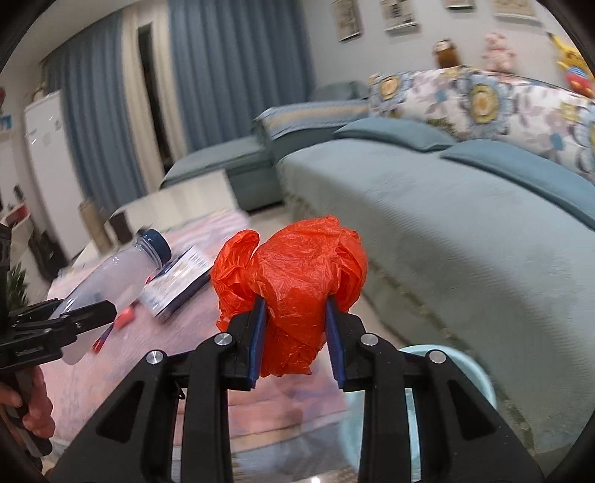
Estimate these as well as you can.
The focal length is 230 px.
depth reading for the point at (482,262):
0.30 m.
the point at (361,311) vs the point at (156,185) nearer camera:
The point at (361,311).
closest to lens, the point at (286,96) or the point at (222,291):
The point at (222,291).
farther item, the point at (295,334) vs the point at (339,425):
The point at (339,425).
